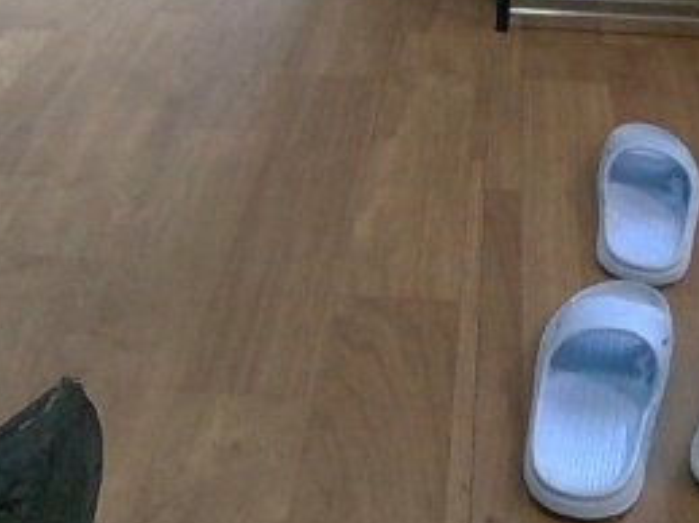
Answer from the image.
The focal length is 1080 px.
<question>If I'm looking through this camera, how far away is the spot at (136, 98)? No need to be exact.</question>
<answer>about 1258 millimeters</answer>
<question>Tell me how far into the scene the spot at (568, 316) sits, measured from the camera. No need to be exact.</question>
<answer>about 857 millimeters</answer>
<question>Which one's further back, the spot at (613, 31) or the spot at (268, 386)?</question>
<answer>the spot at (613, 31)</answer>
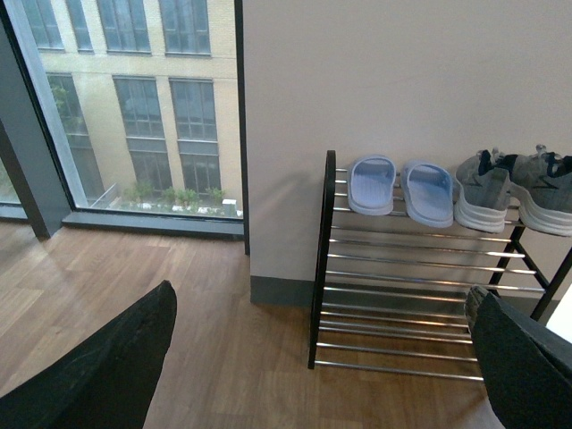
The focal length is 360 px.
<question>If I'm looking through this camera, how far away is the shoes at (483, 190)? No need to be exact.</question>
<answer>about 636 millimeters</answer>
<question>Tell me how far into the scene the spot at (52, 216) sits, measured from the camera. No need to be exact.</question>
<answer>about 1483 millimeters</answer>
<question>Which one's further back, the spot at (89, 314) or the spot at (50, 226)?</question>
<answer>the spot at (50, 226)</answer>
